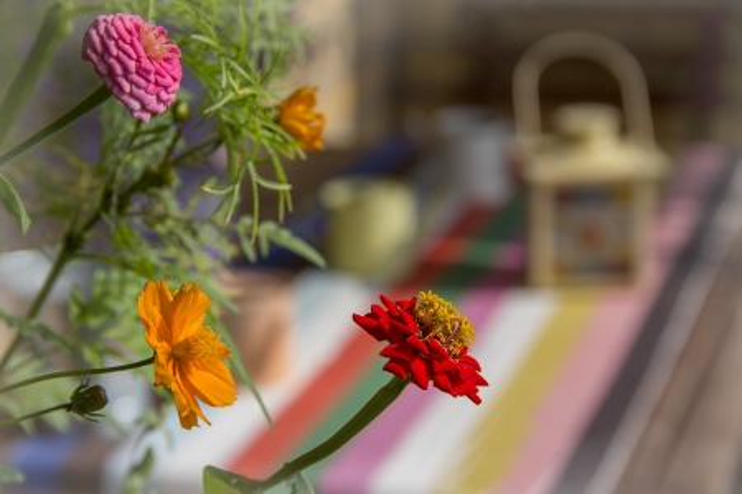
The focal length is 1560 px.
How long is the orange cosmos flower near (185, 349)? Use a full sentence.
The maximum extent of the orange cosmos flower near (185, 349) is roughly 2.1 inches.
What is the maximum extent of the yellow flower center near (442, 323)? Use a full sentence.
Measured end to end, the yellow flower center near (442, 323) is approximately 1.0 inches.
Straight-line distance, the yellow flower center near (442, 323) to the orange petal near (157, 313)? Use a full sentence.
Measured in 3D, the distance from the yellow flower center near (442, 323) to the orange petal near (157, 313) is 4.0 inches.
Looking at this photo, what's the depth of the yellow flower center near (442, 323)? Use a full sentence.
The yellow flower center near (442, 323) appears at a camera distance of 22.0 inches.
